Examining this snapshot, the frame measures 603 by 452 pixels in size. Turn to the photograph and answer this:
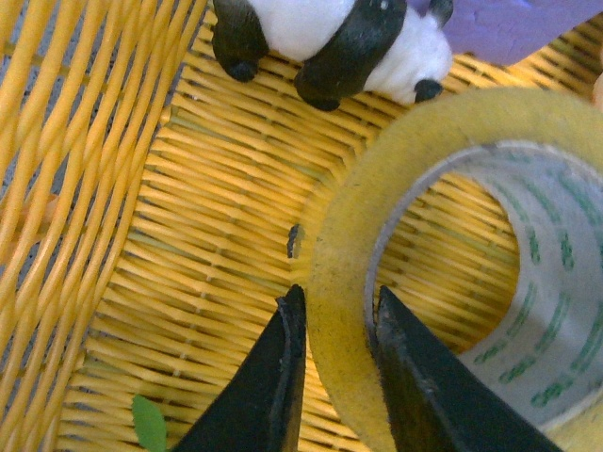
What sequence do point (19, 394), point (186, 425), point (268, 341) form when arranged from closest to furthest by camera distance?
point (268, 341), point (19, 394), point (186, 425)

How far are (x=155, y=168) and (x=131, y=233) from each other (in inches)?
0.95

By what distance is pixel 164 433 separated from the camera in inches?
4.76

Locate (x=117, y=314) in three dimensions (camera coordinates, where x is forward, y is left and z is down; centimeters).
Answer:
(13.0, 6.4, 2.9)

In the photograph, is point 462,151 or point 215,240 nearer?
point 462,151

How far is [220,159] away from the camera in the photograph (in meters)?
0.133

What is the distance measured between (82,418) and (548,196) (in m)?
0.169

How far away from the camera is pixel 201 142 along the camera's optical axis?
0.133m

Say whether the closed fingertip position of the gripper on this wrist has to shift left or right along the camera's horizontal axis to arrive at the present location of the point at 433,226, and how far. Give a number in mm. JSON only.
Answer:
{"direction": "right", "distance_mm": 41}

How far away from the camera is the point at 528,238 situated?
142 millimetres

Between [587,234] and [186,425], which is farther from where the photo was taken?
[186,425]

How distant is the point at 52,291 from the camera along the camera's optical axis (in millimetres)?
110

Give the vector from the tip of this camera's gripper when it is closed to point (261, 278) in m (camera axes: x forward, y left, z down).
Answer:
(0.036, 0.025, -0.002)

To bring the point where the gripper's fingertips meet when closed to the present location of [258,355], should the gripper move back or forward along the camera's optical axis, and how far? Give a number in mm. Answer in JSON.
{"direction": "back", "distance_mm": 29}

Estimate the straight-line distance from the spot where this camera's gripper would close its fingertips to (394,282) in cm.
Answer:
5.0

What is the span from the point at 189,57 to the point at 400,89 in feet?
0.240

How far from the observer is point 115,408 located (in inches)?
5.11

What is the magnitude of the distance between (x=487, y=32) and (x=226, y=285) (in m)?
0.121

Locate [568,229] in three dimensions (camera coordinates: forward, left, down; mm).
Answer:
(118, -85, -1)

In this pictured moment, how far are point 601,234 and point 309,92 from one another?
98 millimetres

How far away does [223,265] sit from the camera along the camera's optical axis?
13.4cm

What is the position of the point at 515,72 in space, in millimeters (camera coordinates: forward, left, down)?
(145, -84, -62)

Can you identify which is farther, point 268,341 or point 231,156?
point 231,156

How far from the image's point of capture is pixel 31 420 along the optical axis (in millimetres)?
115

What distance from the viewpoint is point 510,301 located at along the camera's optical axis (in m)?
0.150

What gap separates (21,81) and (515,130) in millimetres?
118

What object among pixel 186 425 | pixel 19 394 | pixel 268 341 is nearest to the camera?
pixel 268 341
